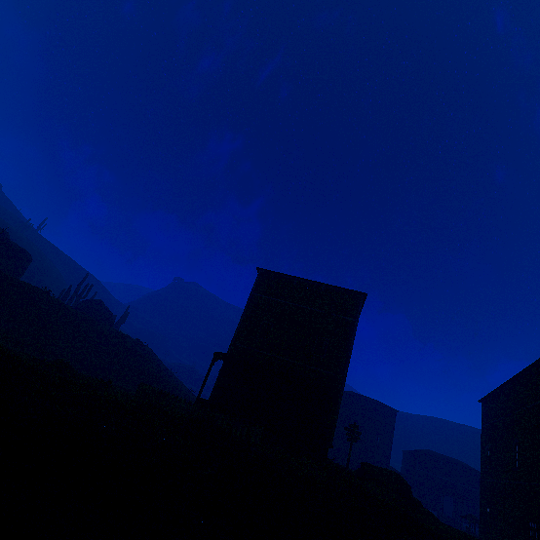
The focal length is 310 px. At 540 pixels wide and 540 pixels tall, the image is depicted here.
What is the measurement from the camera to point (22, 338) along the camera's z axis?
77.5ft

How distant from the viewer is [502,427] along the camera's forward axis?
21.9 meters

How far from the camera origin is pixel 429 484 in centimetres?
4122

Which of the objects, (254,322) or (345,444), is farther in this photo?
(345,444)

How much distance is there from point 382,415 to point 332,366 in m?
29.7

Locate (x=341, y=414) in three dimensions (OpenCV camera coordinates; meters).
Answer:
(10.08, 20.31, 43.48)

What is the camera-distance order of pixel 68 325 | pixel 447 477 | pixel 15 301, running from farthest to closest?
pixel 447 477 → pixel 68 325 → pixel 15 301

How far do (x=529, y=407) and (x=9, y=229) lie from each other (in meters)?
72.6

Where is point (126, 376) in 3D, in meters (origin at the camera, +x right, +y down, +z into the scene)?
(-14.08, 10.53, 30.54)

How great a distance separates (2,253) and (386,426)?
5180 centimetres

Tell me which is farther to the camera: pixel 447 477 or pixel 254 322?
pixel 447 477

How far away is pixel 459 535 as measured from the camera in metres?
14.8

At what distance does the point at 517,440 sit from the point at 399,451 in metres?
70.4

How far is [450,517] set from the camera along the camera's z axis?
132 ft

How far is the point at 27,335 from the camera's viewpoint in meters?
24.2

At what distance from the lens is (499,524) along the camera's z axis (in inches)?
783

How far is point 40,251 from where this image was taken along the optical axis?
60.3 m

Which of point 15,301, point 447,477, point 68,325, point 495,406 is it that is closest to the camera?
point 495,406

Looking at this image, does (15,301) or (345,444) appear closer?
(15,301)

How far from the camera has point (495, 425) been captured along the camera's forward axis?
2327 centimetres

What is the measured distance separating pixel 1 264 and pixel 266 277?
30073mm

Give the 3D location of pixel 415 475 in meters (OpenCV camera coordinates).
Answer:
(19.71, 27.74, 41.88)

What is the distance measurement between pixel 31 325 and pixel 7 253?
14.6 m
